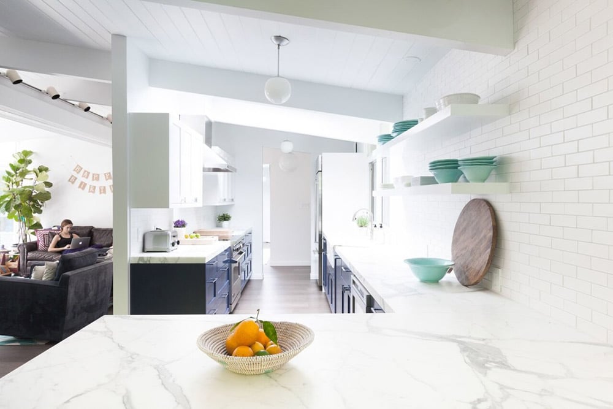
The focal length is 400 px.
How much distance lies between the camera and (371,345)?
4.69ft

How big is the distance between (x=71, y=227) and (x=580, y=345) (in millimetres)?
8374

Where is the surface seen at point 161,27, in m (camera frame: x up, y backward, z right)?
(1.38, -3.15, -1.13)

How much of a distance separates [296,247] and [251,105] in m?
4.77

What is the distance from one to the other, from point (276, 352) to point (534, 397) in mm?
702

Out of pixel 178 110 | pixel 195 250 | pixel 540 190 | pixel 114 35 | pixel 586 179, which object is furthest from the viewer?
pixel 178 110

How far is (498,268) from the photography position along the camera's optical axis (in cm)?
226

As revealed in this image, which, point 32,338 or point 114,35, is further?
point 32,338

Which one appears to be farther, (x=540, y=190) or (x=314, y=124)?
(x=314, y=124)

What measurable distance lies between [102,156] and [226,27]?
6.80 m

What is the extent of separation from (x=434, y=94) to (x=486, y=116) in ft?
4.07

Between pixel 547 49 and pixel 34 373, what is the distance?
2.32 metres

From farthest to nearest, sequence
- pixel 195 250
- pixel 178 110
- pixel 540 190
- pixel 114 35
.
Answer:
pixel 178 110
pixel 195 250
pixel 114 35
pixel 540 190

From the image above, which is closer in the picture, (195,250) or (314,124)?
(195,250)

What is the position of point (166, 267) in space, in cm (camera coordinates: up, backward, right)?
(-55, -354, -123)

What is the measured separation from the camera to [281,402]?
40.8 inches

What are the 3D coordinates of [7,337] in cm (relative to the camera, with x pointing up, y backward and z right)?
(-141, -427, -316)

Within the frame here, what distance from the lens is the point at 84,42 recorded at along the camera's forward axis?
3660 mm

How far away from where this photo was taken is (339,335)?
1.54m

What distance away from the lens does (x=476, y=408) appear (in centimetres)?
99

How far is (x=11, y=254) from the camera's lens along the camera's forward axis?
7.45 m

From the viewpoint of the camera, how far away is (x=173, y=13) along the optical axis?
2.87 meters

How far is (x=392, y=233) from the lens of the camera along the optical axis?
4.55 meters
